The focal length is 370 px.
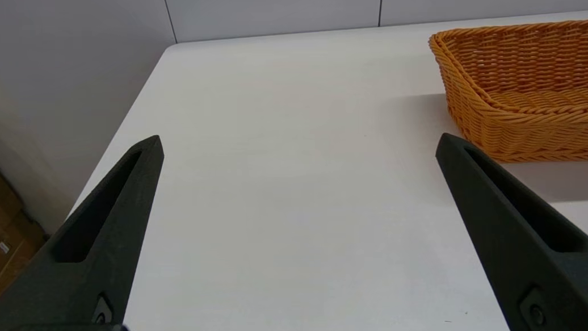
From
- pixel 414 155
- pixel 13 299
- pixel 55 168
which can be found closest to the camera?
pixel 13 299

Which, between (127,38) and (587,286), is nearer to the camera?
(587,286)

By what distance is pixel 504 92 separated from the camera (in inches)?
20.35

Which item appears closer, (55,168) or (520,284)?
(520,284)

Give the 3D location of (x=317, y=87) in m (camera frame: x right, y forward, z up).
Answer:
(0.035, 0.553, 0.118)

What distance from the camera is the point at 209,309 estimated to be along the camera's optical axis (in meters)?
0.30

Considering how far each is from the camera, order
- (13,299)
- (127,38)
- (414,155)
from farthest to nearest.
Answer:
(127,38) > (414,155) > (13,299)

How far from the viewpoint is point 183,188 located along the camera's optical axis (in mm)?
403

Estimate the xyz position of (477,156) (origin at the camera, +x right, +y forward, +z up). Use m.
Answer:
(0.054, 0.109, 0.003)

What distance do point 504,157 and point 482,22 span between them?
414 millimetres

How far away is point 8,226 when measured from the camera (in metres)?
0.91

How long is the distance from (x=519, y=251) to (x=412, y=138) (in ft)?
1.26

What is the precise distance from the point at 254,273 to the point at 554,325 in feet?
0.89

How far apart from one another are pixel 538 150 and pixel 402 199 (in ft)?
0.49

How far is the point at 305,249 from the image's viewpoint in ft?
1.11

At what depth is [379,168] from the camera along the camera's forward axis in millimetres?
418

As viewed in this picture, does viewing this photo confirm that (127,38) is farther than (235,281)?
Yes

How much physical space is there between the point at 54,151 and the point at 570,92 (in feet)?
3.28

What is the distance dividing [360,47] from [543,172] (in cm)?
36.4

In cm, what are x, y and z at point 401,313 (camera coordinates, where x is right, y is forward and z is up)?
(8.4, 29.3, -11.7)

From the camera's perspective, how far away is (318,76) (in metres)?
0.57

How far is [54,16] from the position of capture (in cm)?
63.5

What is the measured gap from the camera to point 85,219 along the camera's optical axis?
8.2cm
